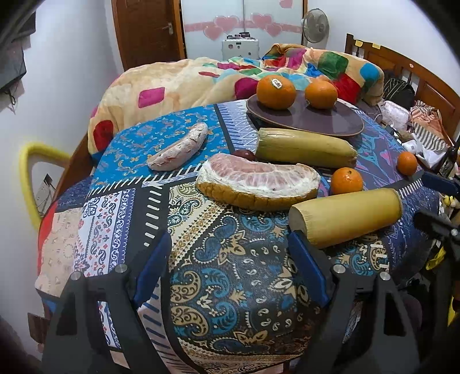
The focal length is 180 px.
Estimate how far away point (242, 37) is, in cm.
132.4
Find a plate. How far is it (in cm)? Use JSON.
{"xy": [339, 121], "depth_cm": 23.9}
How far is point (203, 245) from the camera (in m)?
0.13
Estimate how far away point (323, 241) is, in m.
0.10
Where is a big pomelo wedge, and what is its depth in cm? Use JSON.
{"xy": [240, 182], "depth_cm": 14.2}
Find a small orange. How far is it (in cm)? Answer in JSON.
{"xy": [347, 179], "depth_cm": 13.1}
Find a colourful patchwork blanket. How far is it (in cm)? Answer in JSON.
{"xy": [147, 92], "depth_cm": 48.0}
